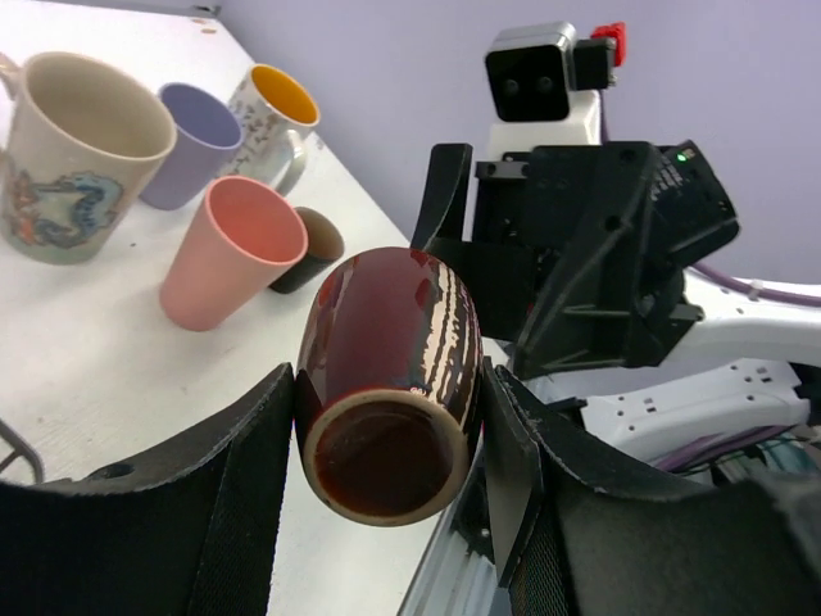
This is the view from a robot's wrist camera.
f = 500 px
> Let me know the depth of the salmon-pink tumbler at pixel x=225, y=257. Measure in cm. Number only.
36.9
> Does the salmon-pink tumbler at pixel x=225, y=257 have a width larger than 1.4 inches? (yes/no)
yes
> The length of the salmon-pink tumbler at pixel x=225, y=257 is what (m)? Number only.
0.139
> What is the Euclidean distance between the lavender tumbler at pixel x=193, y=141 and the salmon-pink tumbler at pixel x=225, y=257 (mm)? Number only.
129
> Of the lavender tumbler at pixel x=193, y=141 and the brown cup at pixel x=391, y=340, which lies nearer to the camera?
brown cup
